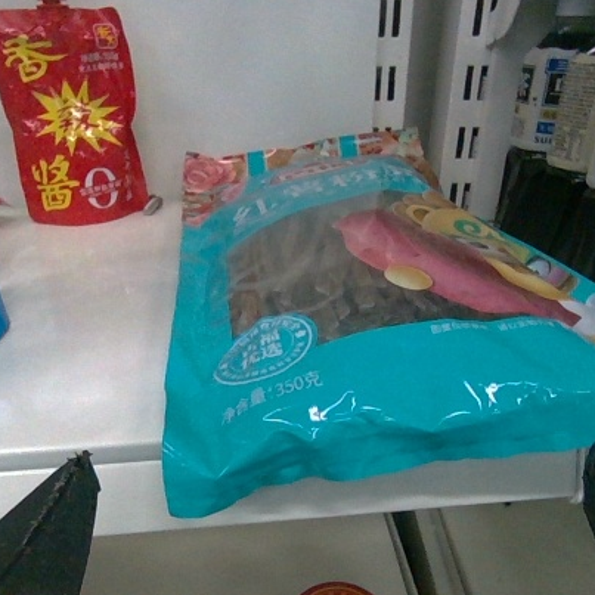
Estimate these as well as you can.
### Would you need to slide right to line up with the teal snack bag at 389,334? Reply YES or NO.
YES

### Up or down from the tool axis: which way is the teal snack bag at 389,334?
Down

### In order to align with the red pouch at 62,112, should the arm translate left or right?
Left

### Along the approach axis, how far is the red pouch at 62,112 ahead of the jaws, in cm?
Roughly 37.6 centimetres

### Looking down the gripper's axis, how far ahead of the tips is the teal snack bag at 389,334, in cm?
Roughly 11.2 centimetres

